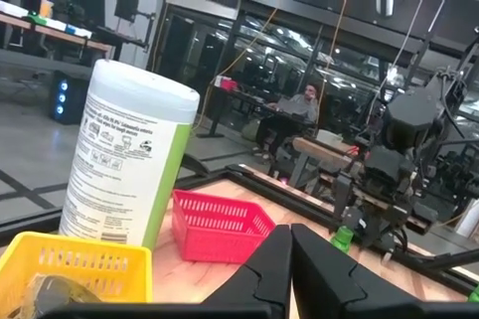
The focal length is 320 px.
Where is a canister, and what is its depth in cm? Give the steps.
Location: (127, 154)
Opposite edges: (77, 145), (178, 168)
Span in pixels = √((178 - 77)² + (168 - 145)²) = 104 px
Real span ≈ 10.1 cm
Distance = focal length · real span / span in pixels = 320 · 10.1 / 104 = 31.1 cm
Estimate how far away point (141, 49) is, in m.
3.786
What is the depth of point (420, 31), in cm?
347.5
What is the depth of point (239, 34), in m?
4.071
